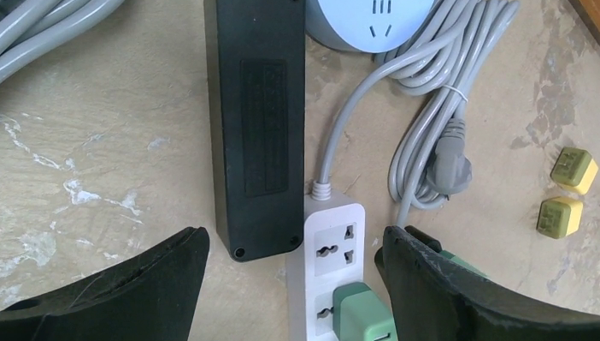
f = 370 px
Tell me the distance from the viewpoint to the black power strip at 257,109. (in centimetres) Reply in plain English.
Around 20.2cm.

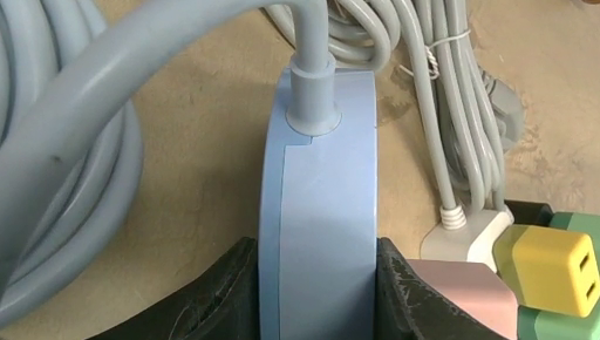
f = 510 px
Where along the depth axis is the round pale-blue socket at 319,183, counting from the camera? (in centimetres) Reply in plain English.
It's roughly 12.1cm from the lens.

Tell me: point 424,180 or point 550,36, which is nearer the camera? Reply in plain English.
Going with point 424,180.

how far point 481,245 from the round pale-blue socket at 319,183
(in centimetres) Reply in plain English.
roughly 17.3cm

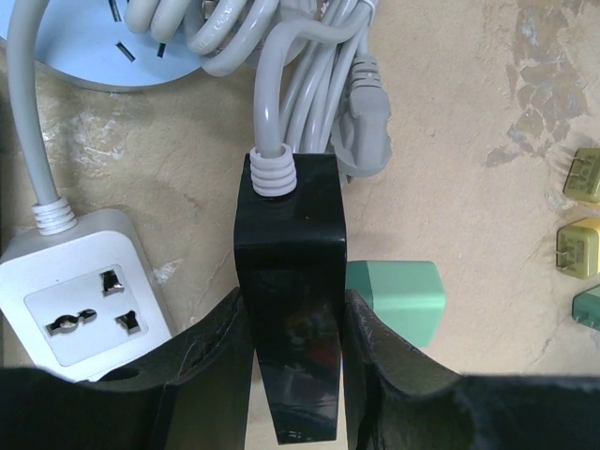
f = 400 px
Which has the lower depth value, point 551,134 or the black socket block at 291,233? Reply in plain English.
The black socket block at 291,233, it seems.

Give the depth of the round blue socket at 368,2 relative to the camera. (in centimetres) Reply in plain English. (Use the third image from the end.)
It's roughly 21.6cm from the lens.

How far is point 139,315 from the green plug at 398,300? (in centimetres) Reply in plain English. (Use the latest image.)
Roughly 10.9cm.

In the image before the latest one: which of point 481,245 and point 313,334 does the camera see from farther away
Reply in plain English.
Point 481,245 is the farther one.

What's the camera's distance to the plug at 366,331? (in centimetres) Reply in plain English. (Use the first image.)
Roughly 22.2cm from the viewpoint.

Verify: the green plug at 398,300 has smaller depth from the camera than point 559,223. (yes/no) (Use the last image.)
Yes.

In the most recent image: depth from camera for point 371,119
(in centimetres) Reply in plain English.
Approximately 17.8cm.

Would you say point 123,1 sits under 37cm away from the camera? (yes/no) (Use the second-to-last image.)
Yes.

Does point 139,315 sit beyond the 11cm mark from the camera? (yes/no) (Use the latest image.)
Yes.

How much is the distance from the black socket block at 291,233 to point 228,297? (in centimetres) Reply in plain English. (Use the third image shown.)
Around 3.5cm, point to point.

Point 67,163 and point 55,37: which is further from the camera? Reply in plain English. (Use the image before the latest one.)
Point 55,37 lies farther out.

